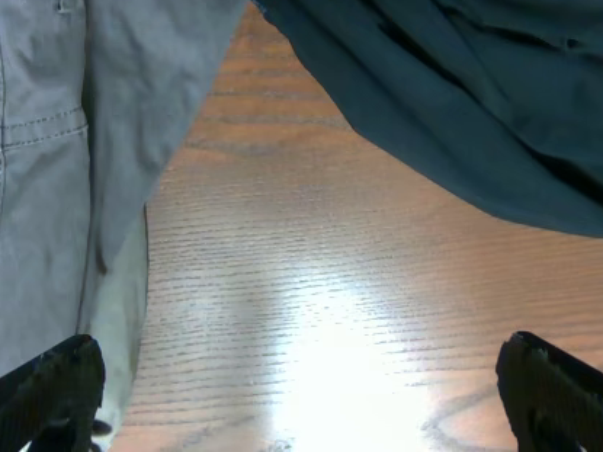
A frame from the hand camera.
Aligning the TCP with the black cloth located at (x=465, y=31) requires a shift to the right.
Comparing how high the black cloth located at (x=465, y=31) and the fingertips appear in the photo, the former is higher.
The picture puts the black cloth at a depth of 28cm.
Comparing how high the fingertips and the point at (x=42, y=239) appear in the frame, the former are lower.
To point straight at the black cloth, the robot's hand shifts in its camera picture up.
